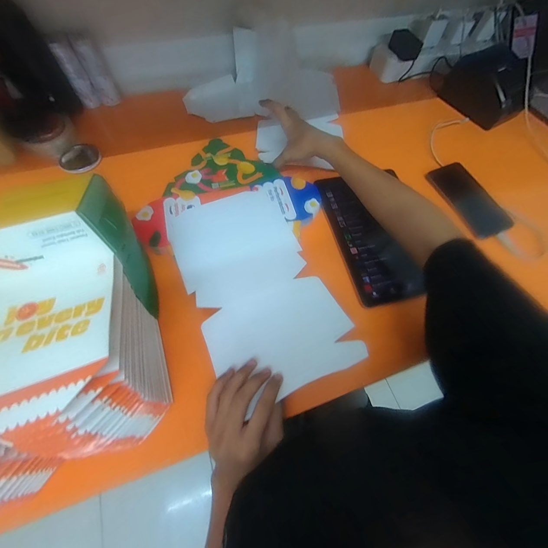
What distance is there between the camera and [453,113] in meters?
0.592

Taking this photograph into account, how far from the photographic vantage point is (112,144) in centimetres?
59.2

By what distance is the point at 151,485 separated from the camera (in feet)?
3.215

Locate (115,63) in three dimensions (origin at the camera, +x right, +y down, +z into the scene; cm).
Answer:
(-30.7, -40.8, 50.3)

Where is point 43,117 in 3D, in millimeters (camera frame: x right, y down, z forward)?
(-432, -292, 486)

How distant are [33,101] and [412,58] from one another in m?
0.778

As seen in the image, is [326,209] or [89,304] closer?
[89,304]

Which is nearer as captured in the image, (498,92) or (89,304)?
(89,304)

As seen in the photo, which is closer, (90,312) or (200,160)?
(90,312)

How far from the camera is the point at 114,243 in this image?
259 millimetres

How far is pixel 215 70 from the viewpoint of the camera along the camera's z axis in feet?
1.840

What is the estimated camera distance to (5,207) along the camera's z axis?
44.5 cm

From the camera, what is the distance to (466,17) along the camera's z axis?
58.3 centimetres

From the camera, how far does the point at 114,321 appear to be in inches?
8.61

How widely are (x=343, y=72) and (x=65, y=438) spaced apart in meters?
0.857

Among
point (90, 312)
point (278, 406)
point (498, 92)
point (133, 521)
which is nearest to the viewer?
point (90, 312)

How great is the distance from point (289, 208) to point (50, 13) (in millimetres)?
492

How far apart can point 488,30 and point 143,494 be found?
172.6 cm

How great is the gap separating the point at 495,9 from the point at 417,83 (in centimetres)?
19.4

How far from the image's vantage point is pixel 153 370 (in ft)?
0.983

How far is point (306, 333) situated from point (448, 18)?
77.0 cm

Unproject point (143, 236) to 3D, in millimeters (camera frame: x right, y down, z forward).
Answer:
(-201, -58, 400)

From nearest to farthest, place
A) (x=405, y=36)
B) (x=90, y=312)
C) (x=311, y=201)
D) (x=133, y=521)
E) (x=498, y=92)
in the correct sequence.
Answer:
1. (x=90, y=312)
2. (x=311, y=201)
3. (x=498, y=92)
4. (x=405, y=36)
5. (x=133, y=521)
